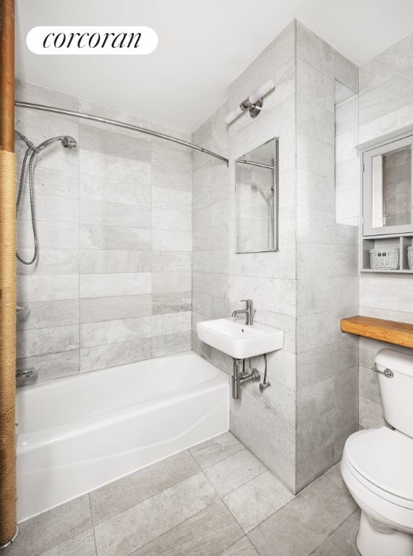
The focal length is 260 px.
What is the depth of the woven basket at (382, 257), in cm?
154.5
